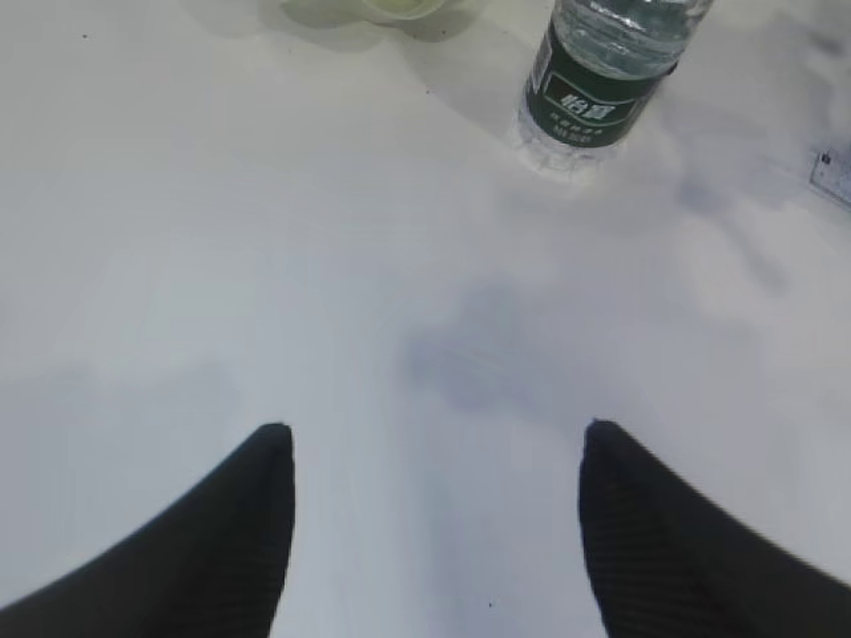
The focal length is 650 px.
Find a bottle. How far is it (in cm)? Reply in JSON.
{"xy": [607, 53], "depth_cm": 27.0}
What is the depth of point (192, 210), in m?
0.33
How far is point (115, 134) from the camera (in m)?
0.34
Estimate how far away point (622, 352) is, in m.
0.32
